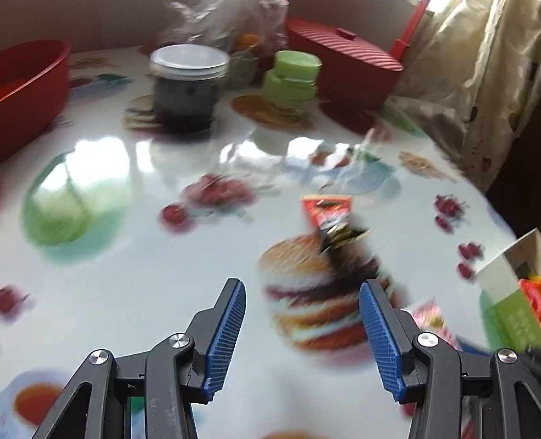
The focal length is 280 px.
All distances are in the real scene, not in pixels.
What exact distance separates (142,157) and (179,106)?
2.32 inches

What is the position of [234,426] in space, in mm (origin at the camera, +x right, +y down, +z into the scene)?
(-20, 100, 108)

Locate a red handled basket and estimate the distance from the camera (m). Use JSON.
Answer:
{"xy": [348, 58], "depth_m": 0.309}

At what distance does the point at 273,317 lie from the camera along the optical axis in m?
0.152

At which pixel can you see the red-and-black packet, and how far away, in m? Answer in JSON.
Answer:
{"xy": [331, 219], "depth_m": 0.195}

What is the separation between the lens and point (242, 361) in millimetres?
132

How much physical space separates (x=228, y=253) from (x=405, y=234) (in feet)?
0.494

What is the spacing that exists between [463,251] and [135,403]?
0.947ft

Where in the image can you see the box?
[513, 273]

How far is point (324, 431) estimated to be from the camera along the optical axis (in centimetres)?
11.4

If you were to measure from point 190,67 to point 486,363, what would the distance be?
0.259 metres

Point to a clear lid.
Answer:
[190,56]

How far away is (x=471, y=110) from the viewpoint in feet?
1.653

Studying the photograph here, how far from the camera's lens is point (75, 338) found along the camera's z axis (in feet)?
0.369

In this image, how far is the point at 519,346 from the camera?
6.23 inches

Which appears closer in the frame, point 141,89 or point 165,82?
point 165,82

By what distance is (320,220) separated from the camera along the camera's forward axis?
19.7 cm

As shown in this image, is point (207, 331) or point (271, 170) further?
point (271, 170)

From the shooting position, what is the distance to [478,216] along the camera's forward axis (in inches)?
10.85

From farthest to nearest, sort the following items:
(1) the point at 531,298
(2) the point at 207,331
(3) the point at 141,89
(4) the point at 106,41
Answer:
1. (4) the point at 106,41
2. (3) the point at 141,89
3. (1) the point at 531,298
4. (2) the point at 207,331

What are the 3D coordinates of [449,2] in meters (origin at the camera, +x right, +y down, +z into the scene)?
(0.455, -0.582, 0.464)

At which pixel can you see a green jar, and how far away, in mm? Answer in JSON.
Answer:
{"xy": [293, 83], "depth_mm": 271}
